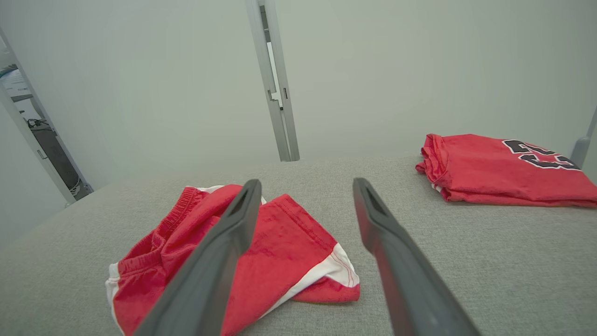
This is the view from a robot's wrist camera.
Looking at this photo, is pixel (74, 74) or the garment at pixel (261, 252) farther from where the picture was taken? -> Between the garment at pixel (261, 252) and pixel (74, 74), the one that lies farther from the camera is pixel (74, 74).
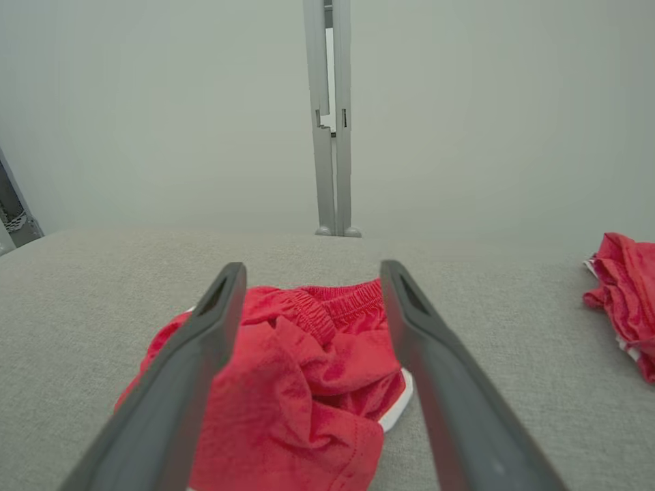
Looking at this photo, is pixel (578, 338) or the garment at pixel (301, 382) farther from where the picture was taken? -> Between the garment at pixel (301, 382) and pixel (578, 338), the one that lies farther from the camera is pixel (578, 338).
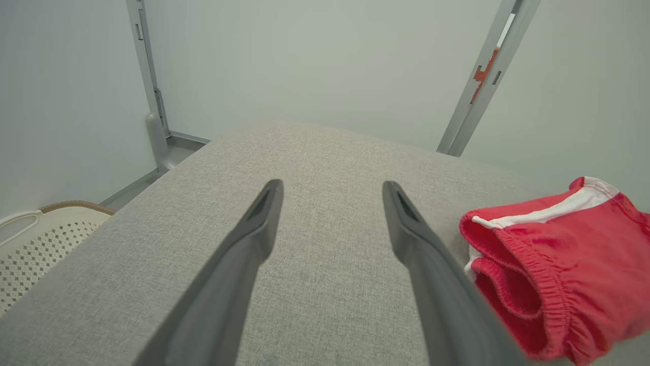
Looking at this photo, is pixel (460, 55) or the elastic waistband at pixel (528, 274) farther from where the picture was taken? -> Between the elastic waistband at pixel (528, 274) and pixel (460, 55), the one that lies farther from the camera is pixel (460, 55).
